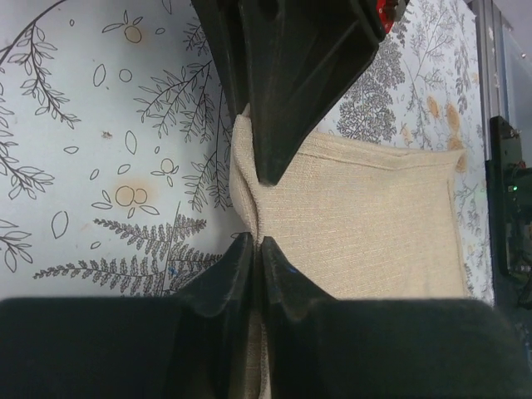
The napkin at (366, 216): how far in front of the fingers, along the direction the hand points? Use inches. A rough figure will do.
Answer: 2 in.
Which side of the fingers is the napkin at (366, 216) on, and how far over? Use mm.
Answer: Right by 74 mm.
